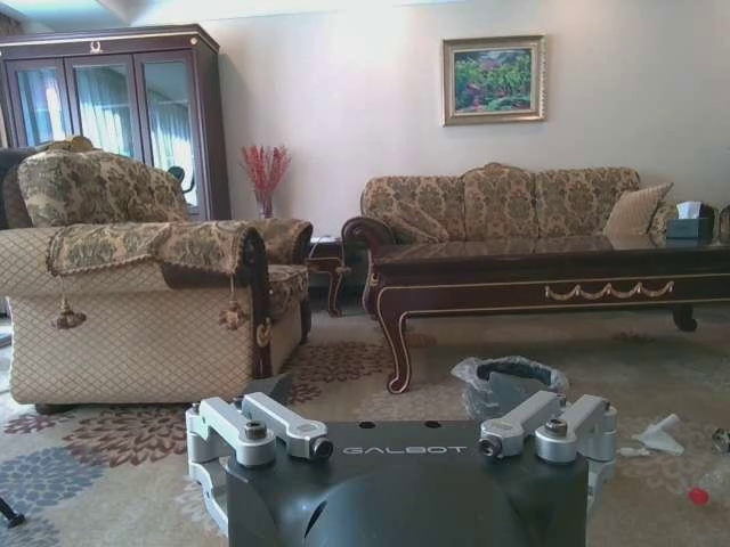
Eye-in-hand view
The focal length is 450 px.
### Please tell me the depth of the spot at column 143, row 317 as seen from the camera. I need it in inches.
Approximately 59.7 inches.

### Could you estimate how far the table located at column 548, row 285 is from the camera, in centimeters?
Approximately 160.6 centimeters.

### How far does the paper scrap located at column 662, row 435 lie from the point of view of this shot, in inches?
Approximately 48.1 inches.

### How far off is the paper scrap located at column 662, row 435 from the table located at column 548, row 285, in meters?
Approximately 0.583 meters.

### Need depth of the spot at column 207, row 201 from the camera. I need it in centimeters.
Approximately 334.3 centimeters.

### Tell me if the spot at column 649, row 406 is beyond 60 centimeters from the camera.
Yes.

